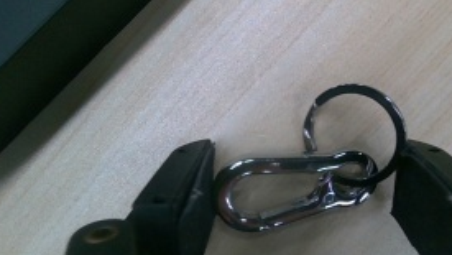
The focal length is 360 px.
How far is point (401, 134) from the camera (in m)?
0.113
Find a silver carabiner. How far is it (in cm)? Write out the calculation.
Position in the image: (332, 196)
Edge pixels: (294, 158), (299, 217)
Size in pixels = sqrt((299 - 294)^2 + (217 - 158)^2) = 59 px
Physical size: about 1.8 cm
Depth = focal length * physical size / size in pixels = 360 * 1.8 / 59 = 11.0 cm
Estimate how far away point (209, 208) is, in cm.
8.7
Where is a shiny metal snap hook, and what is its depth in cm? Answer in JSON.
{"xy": [347, 89], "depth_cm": 11.3}
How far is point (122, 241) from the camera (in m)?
0.062
